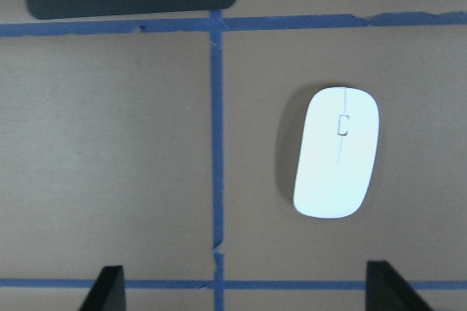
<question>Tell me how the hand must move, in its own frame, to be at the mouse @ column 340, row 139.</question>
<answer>0.085 m to the right, 0.033 m up, 0.149 m forward</answer>
